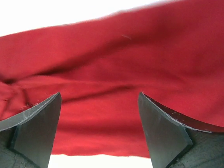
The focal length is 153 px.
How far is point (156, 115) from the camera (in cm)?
10.0
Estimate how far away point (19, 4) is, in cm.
23.9
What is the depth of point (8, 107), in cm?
29.6
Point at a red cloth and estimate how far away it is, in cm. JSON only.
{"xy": [113, 60], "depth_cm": 21.0}
